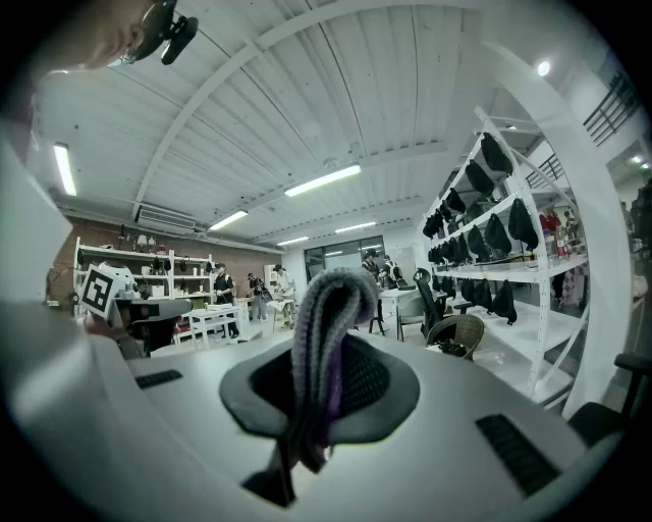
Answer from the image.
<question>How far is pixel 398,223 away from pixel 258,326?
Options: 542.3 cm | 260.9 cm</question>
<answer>542.3 cm</answer>
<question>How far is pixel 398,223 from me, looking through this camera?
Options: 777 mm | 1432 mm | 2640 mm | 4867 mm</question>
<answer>4867 mm</answer>
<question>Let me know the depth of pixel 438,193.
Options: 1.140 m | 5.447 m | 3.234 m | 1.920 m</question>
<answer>3.234 m</answer>
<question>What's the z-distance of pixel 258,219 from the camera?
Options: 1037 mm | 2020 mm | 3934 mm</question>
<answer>3934 mm</answer>
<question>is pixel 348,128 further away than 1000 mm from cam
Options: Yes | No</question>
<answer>Yes</answer>
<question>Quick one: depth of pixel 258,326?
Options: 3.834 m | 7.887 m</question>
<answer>3.834 m</answer>
